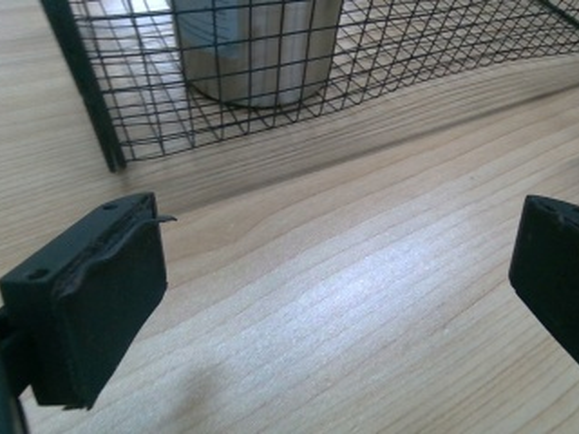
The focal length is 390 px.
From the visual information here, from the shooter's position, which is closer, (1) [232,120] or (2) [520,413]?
(2) [520,413]

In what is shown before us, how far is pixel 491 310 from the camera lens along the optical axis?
0.153 m

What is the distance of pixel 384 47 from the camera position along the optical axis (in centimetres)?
25.8

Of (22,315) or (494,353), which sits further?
(494,353)

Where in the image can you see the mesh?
[259, 49]

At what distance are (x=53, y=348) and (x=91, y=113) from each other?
0.108 metres

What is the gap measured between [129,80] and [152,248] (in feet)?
0.526

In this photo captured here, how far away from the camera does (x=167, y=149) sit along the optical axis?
0.629 ft

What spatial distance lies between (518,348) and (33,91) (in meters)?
0.256

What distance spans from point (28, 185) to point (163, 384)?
108mm

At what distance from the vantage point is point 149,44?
0.238 metres

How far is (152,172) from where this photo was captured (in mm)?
183

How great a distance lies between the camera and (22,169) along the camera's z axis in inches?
7.07

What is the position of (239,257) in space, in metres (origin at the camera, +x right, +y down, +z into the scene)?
(-0.020, 0.016, 0.160)

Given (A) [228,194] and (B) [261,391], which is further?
(A) [228,194]

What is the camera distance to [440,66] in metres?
0.251

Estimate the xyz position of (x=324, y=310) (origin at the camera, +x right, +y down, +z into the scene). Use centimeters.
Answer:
(1.4, 3.5, 14.9)

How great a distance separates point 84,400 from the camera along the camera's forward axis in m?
0.069
